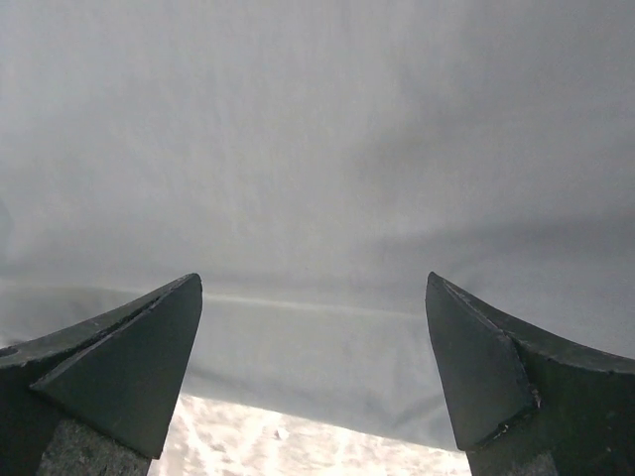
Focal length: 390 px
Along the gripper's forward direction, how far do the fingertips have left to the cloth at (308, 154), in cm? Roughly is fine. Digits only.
11
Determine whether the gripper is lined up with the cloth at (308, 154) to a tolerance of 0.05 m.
Yes
